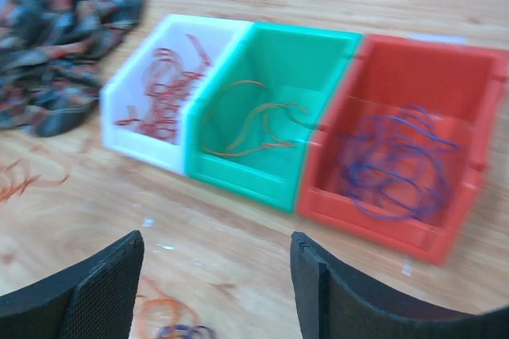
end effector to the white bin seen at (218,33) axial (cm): 32.5
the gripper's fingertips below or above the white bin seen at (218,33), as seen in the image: below
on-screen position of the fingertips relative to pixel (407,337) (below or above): above
